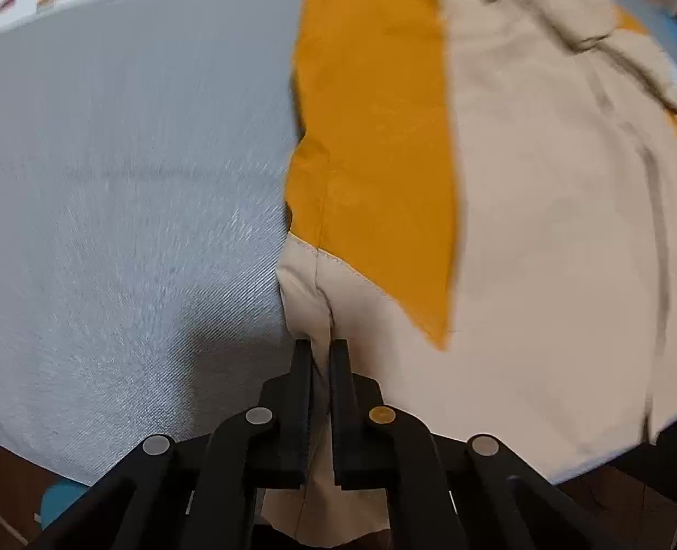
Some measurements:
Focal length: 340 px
- What's the camera depth reading for the point at (x=606, y=275)? No need to be exact. Write numbers in words.
- eighteen centimetres
- Estimate how far from the lens the point at (x=177, y=120) is. No need to be exact. Write numbers in words.
- seventeen centimetres
- Give the depth of the point at (x=489, y=129) relative to the camera. No need to be exact. Write numbers in words.
- nineteen centimetres
- How far away does the point at (x=535, y=333) sit from the point where this was shot? No need to be exact. Write numbers in words.
- seventeen centimetres
- How far away does the point at (x=102, y=66) sit from the point where this was shot? No need to be exact. Write numbers in words.
- sixteen centimetres
- Tell me if the point at (x=397, y=300) is nearer to the camera than 7 centimetres. Write 1 for yes and 0 for no.
- 0
